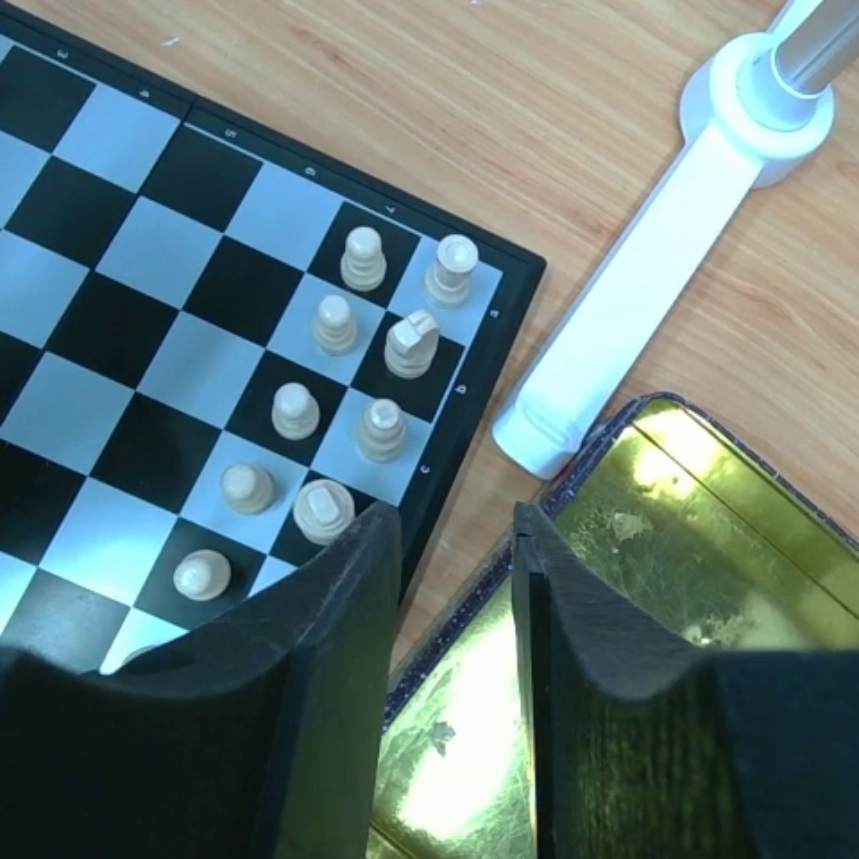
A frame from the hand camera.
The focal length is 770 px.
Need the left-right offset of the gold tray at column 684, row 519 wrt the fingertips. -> right: 8 centimetres
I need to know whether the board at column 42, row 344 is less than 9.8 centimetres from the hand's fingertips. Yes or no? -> no
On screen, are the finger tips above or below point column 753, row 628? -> above
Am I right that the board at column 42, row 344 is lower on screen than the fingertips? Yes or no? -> no
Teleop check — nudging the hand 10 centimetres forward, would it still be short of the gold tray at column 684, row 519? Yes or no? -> no
